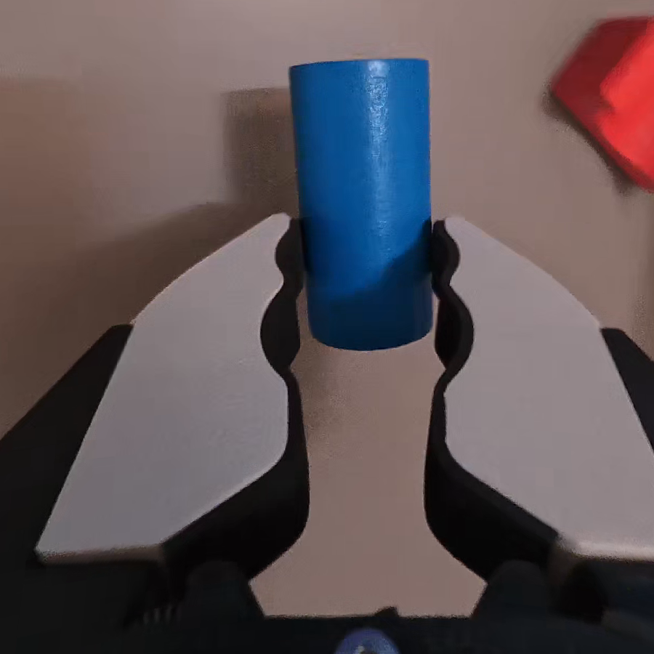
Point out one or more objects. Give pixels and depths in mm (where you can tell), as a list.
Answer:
- blue cylinder [365,211]: 118 mm
- red block [651,105]

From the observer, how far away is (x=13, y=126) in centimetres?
16.0

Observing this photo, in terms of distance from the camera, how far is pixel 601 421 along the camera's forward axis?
0.08 meters

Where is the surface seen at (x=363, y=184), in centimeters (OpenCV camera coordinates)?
(0.8, -3.0, 11.6)

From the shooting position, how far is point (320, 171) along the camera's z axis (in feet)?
0.39

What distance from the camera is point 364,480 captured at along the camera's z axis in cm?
24.8

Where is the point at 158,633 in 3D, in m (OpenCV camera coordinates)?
(-0.015, 0.026, 0.057)

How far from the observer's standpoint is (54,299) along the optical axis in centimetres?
18.4

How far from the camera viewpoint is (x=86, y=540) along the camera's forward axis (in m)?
0.07

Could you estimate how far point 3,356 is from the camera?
0.19 m

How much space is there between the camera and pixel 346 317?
129 millimetres
